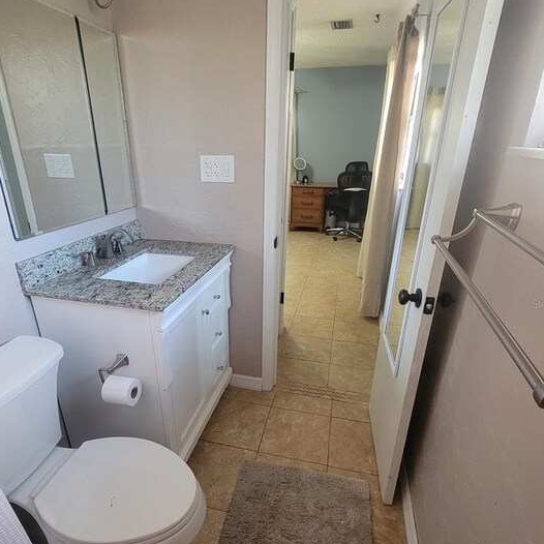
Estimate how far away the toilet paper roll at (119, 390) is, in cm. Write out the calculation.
Edges: (101, 390), (141, 390)
Real span ≈ 14.3 cm
Span in the image = 141 − 101 = 40 px
Focal length ≈ 350 px
Depth = focal length × real span ÷ span in the image = 350 × 14.3 ÷ 40 = 125.1 cm
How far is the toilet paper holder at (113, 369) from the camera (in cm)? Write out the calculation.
Edges: (99, 377), (128, 356)
Real span ≈ 13.4 cm
Span in the image = √((128 − 99)² + (377 − 356)²) = 36 px
Depth = focal length × real span ÷ span in the image = 350 × 13.4 ÷ 36 = 130.3 cm
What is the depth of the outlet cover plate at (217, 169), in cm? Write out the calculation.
Edges: (199, 169), (234, 169)
Real span ≈ 17.6 cm
Span in the image = 234 − 199 = 35 px
Depth = focal length × real span ÷ span in the image = 350 × 17.6 ÷ 35 = 176.0 cm
